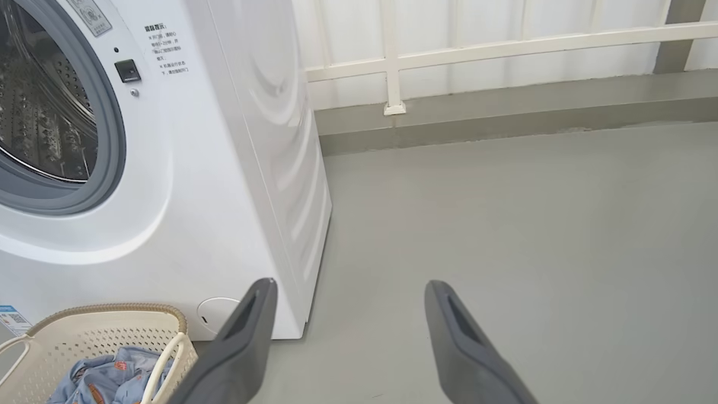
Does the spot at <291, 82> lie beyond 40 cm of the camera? yes
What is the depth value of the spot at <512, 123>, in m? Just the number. 1.145
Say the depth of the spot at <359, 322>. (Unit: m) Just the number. 0.640
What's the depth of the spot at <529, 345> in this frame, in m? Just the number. 0.562
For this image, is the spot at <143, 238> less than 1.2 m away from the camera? yes
